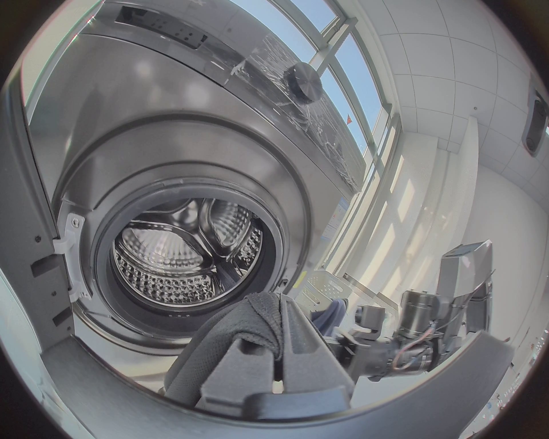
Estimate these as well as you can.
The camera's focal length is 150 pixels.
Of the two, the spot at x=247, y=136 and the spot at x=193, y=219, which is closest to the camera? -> spot at x=247, y=136
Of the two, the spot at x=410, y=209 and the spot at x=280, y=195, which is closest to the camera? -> spot at x=280, y=195
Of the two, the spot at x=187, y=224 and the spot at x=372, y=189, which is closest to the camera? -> spot at x=187, y=224
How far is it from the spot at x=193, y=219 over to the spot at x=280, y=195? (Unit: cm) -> 33.5
